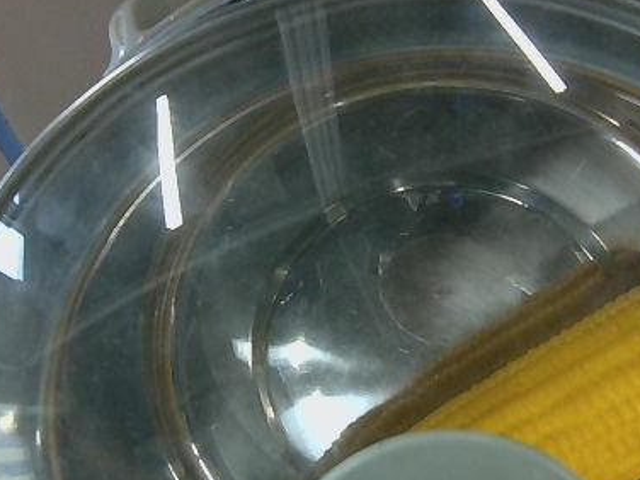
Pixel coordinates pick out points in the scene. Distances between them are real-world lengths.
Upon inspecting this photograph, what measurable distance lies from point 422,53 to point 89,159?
8.4 centimetres

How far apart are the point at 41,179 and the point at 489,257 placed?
5.76 inches

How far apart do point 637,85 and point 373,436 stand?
0.137 m

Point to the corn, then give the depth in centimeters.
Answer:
[608, 380], 21.5 centimeters

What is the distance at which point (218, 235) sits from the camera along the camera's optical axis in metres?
0.246

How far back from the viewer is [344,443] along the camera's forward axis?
0.268 metres

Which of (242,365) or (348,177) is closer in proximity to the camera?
(348,177)

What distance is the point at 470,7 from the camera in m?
0.177

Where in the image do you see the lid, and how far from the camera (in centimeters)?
[182,297], 25.3 centimeters

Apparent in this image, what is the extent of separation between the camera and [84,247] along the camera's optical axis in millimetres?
210

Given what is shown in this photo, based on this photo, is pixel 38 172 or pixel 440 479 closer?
pixel 440 479

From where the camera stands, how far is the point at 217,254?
0.252 m

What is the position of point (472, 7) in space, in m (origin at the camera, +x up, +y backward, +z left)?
(0.052, -0.177, -0.034)

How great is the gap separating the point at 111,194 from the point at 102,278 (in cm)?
2.9

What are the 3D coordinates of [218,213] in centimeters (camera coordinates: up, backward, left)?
(0.8, -23.8, 3.0)

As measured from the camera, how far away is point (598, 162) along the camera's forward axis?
0.729 ft

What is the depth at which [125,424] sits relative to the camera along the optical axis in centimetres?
24.4

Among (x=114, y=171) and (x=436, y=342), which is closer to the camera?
(x=114, y=171)

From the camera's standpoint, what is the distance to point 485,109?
22.2 centimetres
